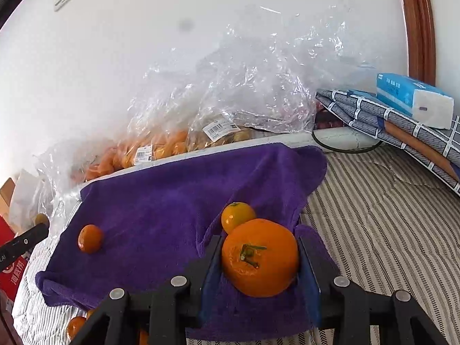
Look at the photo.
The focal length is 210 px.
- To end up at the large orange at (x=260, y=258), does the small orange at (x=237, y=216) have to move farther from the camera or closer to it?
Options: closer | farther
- closer
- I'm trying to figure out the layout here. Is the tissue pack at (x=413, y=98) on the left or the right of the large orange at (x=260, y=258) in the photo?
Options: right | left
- right
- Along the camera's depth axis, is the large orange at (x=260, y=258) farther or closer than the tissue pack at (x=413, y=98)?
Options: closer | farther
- closer
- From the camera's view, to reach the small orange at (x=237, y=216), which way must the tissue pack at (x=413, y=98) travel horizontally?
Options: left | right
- left
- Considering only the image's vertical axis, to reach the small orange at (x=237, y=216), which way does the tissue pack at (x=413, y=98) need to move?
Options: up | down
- down
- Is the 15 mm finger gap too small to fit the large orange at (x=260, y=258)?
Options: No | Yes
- Yes
